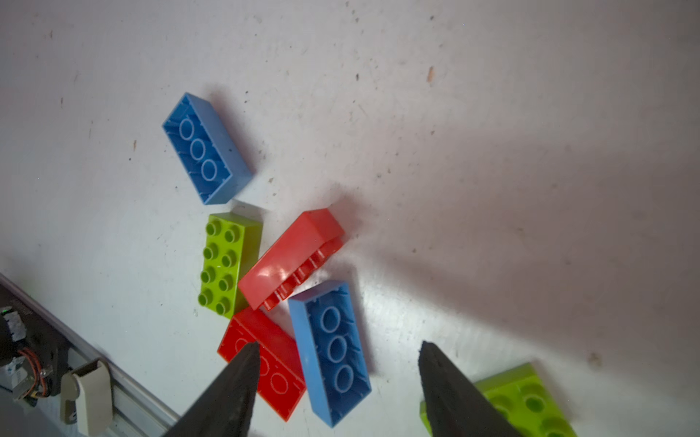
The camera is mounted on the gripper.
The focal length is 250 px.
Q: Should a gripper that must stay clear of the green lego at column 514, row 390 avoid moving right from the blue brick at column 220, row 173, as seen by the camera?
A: Yes
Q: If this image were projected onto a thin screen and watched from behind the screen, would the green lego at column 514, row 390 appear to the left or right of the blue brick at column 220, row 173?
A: Left
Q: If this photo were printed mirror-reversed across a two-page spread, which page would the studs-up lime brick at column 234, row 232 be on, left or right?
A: Right
